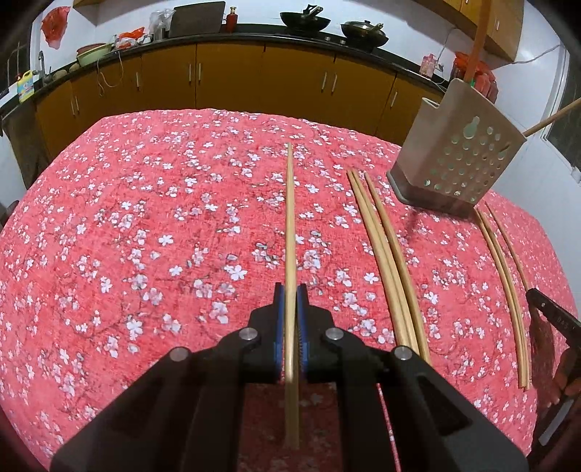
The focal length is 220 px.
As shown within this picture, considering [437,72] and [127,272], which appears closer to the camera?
[127,272]

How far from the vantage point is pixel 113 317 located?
0.096 meters

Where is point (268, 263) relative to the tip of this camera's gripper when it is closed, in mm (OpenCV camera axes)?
(-13, -18, 10)

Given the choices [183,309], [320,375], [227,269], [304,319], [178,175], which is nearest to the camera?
[320,375]

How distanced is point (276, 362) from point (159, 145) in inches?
9.89

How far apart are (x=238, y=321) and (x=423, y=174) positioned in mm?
205

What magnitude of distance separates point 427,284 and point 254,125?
0.864ft

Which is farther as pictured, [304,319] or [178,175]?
[178,175]

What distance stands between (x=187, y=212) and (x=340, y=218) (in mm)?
121

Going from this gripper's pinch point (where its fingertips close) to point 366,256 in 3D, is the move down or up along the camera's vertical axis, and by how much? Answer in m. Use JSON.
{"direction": "up", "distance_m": 0.020}

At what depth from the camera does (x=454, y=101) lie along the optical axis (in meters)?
0.120

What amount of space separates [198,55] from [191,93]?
244 mm

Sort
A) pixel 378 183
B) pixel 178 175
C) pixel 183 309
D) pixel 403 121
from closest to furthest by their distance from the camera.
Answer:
pixel 183 309 → pixel 178 175 → pixel 378 183 → pixel 403 121

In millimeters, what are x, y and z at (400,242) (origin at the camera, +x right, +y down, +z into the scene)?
(94, 5, 174)

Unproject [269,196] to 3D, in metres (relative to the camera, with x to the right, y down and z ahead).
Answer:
(-0.017, -0.033, 0.181)

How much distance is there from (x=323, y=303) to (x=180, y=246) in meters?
0.099

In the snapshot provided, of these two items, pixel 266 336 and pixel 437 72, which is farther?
pixel 437 72

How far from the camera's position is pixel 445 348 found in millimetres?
116

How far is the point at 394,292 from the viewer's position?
5.44 inches

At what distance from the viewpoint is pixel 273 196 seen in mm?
181

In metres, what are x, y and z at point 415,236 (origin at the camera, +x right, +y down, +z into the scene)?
(0.116, 0.000, 0.182)

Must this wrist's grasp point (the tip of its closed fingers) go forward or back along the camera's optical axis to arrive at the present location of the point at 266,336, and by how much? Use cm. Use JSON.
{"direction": "back", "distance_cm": 5.2}

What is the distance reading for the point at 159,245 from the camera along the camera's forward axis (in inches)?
5.25

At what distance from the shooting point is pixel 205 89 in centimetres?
100.8

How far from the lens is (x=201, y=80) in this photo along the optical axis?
955mm

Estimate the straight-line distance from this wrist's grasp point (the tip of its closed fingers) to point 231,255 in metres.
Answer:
0.044

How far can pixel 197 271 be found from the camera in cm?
12.8
